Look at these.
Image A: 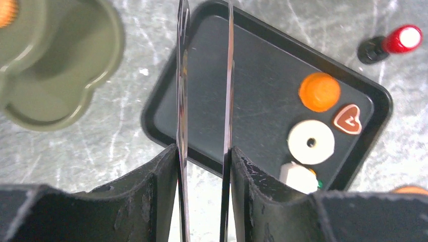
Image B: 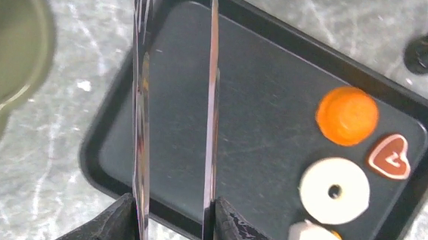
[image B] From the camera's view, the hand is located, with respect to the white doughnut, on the left.
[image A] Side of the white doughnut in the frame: right.
